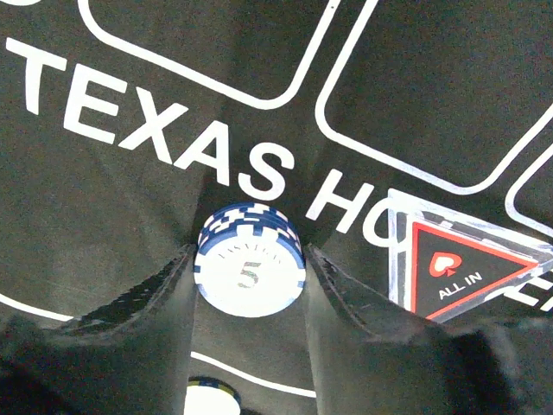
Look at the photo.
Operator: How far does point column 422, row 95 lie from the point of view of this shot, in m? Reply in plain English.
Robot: Measured from the camera, point column 422, row 95 is 0.123 m away.
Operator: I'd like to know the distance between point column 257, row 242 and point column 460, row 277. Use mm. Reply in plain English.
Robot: Between point column 257, row 242 and point column 460, row 277, the distance is 82 mm.
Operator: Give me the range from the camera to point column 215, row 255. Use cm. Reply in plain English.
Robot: Measured from the camera, point column 215, row 255 is 12.8 cm away.
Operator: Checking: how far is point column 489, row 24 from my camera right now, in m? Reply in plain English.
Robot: Relative to the camera, point column 489, row 24 sits at a depth of 0.113 m.
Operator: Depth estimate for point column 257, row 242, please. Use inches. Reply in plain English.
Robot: From the viewpoint of this photo, point column 257, row 242 is 5.0 in away.
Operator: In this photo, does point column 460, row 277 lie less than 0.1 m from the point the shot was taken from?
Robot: no
